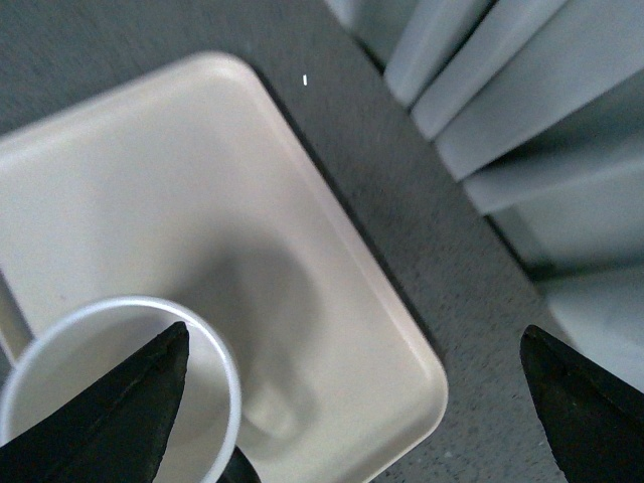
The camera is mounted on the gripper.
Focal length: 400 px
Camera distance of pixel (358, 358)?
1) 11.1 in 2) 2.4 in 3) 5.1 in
1)

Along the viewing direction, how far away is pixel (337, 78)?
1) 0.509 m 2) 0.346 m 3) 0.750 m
2)

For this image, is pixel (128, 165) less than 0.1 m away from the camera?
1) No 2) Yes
1)

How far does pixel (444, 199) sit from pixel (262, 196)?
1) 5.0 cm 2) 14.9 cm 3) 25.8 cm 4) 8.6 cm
2)

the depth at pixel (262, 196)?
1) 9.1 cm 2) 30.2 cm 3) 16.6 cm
2)

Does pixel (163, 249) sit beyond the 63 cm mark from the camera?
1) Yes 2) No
2)

